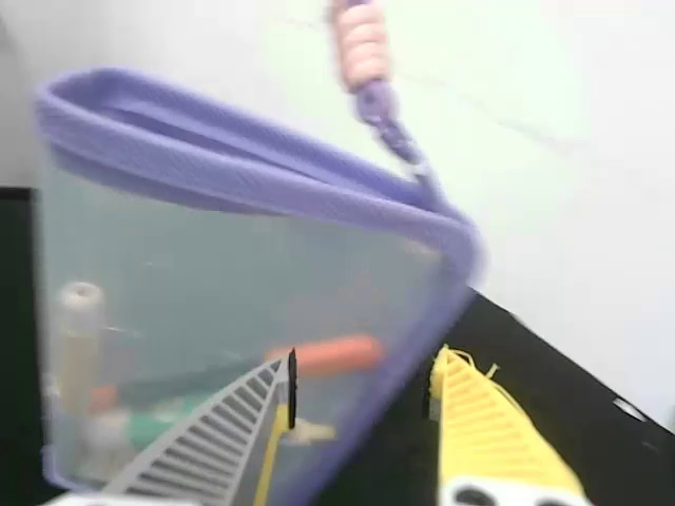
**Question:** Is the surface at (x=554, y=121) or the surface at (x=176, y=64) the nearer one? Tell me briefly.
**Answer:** Pretty sure it's the surface at (x=554, y=121).

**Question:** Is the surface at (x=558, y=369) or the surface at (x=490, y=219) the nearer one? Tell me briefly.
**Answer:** Pretty sure it's the surface at (x=558, y=369).

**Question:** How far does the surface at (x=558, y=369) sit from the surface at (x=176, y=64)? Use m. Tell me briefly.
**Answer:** Around 1.094 m.

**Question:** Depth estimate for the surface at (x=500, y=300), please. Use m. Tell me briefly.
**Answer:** Looks like 0.698 m.

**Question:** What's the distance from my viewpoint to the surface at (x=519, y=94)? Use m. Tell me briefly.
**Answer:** About 0.667 m from the camera.

